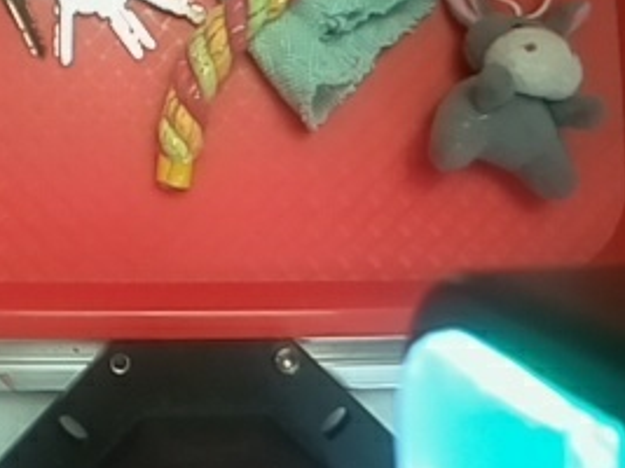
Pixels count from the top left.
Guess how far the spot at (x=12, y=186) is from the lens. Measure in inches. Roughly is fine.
11

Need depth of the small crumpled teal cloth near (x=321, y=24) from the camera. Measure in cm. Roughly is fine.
28

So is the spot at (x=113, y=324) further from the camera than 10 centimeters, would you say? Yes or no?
yes

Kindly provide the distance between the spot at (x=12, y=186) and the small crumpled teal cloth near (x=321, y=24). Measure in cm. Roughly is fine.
13

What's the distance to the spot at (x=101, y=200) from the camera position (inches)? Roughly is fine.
11

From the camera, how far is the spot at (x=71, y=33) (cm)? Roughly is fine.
27

